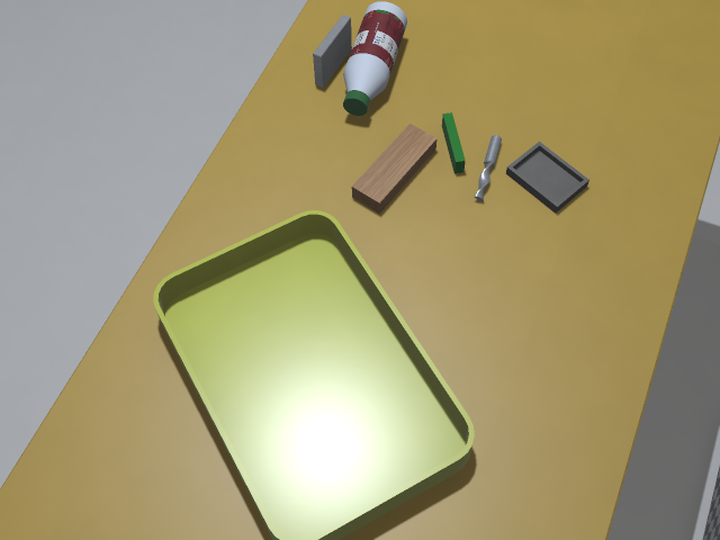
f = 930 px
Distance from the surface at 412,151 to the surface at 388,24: 17.5 centimeters
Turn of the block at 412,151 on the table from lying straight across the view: 53°
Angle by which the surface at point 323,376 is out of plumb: 90°
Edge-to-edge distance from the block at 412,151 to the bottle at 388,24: 4.9 centimeters
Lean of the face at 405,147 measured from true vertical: 90°
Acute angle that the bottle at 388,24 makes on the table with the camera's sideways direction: 75°
